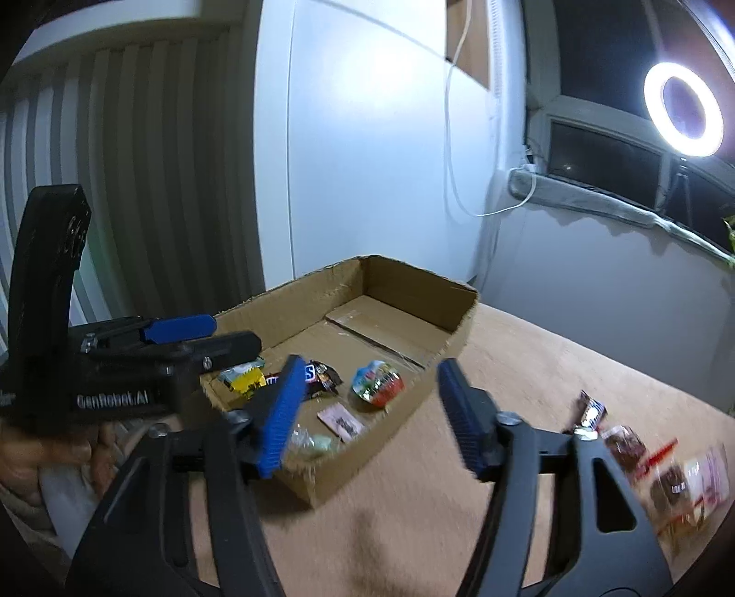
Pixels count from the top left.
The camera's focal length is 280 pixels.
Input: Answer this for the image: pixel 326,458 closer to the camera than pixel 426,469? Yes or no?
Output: yes
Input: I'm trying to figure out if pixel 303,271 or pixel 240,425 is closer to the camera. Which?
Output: For pixel 303,271 versus pixel 240,425, closer to the camera is pixel 240,425.
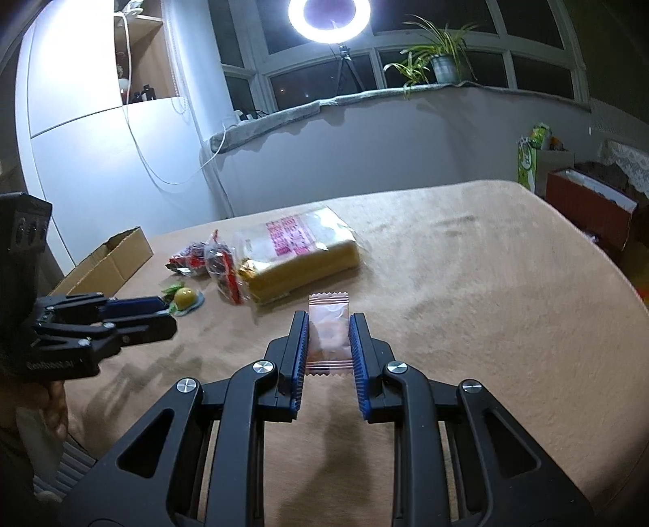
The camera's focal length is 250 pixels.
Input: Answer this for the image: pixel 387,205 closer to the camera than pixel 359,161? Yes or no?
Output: yes
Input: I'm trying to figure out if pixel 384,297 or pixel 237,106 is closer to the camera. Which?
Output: For pixel 384,297 versus pixel 237,106, closer to the camera is pixel 384,297.
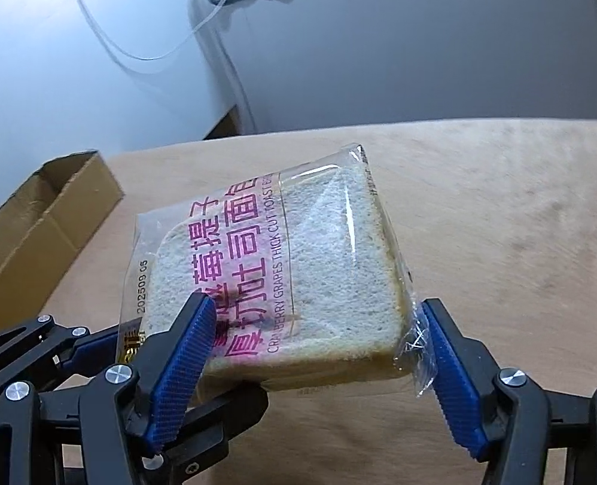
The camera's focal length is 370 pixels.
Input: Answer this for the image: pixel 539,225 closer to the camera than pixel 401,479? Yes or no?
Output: no
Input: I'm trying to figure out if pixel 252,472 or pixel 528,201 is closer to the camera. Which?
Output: For pixel 252,472 versus pixel 528,201, closer to the camera is pixel 252,472.
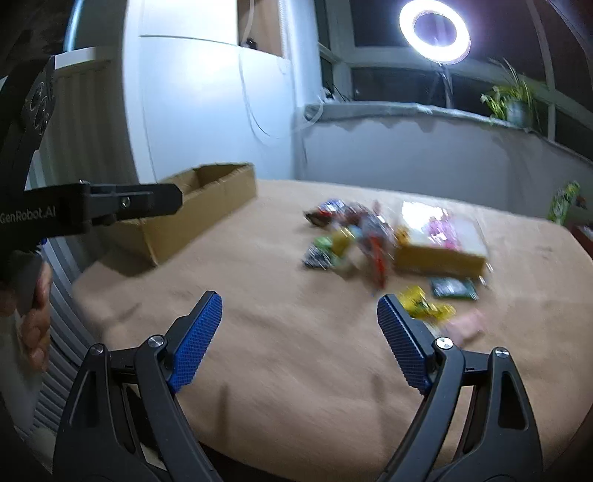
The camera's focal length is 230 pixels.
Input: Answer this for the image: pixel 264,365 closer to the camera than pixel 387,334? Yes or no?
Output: no
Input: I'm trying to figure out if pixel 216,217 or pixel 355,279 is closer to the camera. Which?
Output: For pixel 216,217 versus pixel 355,279, closer to the camera is pixel 355,279.
